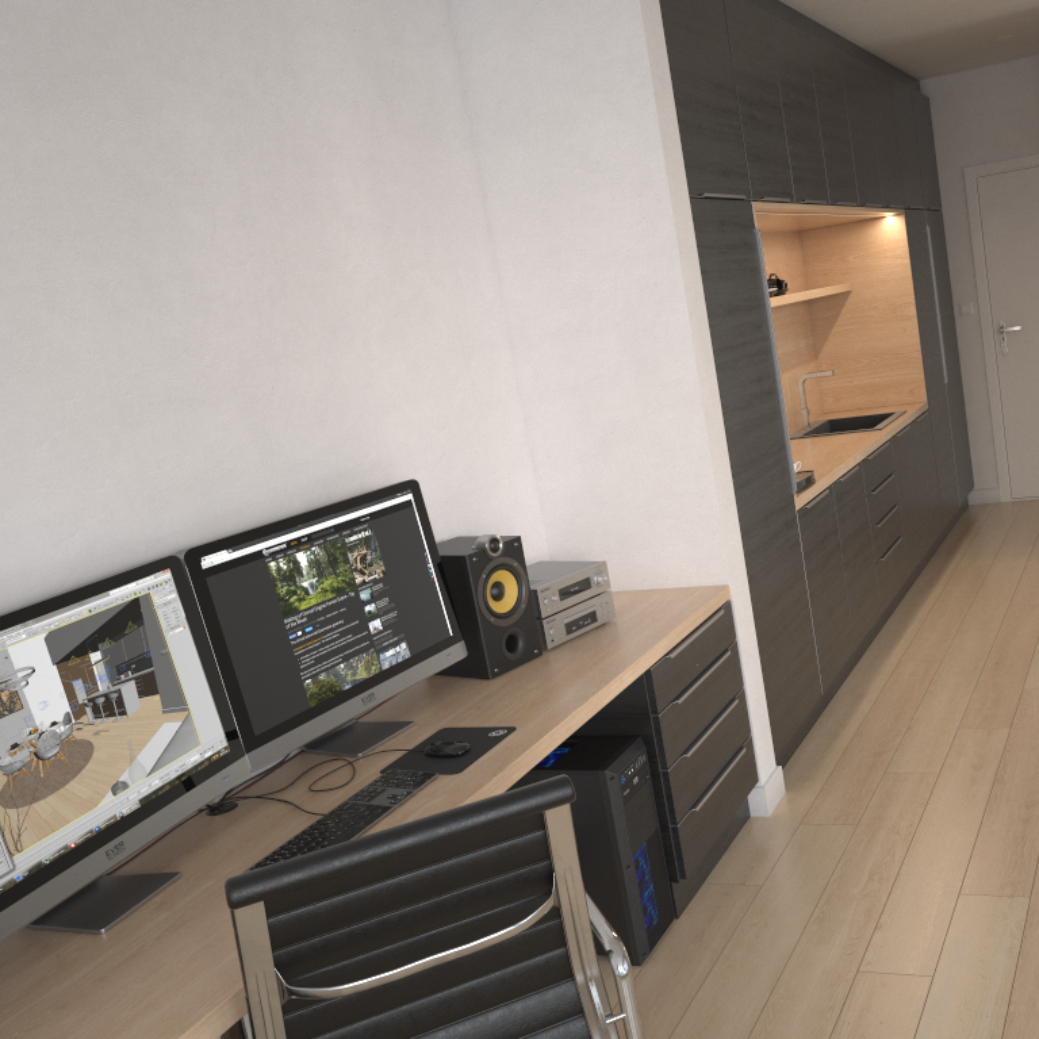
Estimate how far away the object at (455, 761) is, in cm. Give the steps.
Edge pixels: (388, 768), (515, 728)
True span ≈ 28.3 cm
Span in pixels = √((515 - 388)² + (768 - 728)²) = 133 px
Focal length ≈ 1200 px
Distance from the camera = focal length · true span / span in pixels = 1200 · 28.3 / 133 = 255.3 cm
